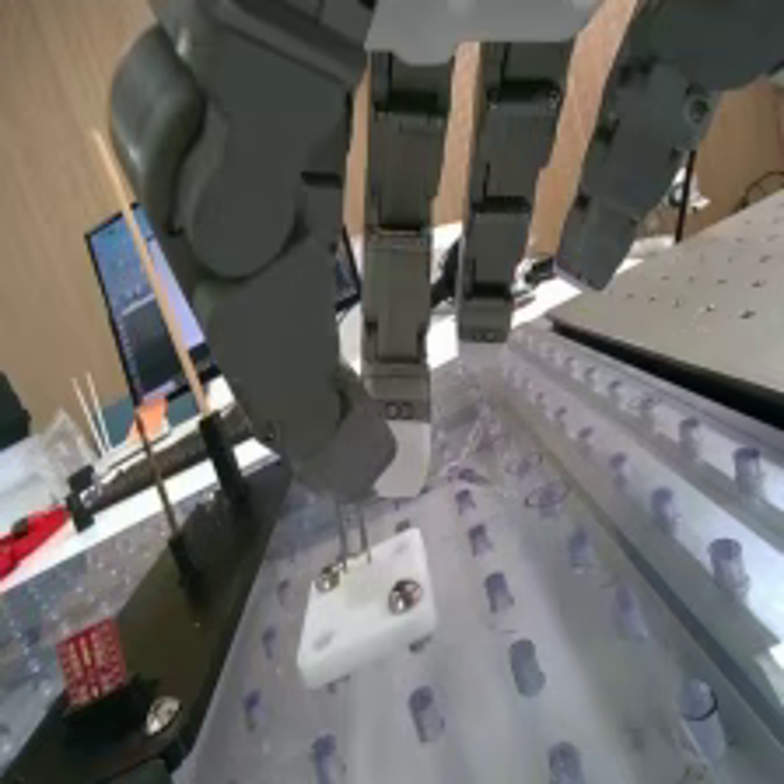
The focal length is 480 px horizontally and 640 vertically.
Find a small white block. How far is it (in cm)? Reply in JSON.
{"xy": [372, 607], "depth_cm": 13.8}
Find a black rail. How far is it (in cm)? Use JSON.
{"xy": [194, 614], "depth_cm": 18.5}
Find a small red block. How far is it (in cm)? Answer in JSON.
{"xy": [92, 663], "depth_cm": 15.1}
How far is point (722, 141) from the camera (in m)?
2.68
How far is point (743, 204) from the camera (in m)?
2.75
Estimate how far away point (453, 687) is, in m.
0.11
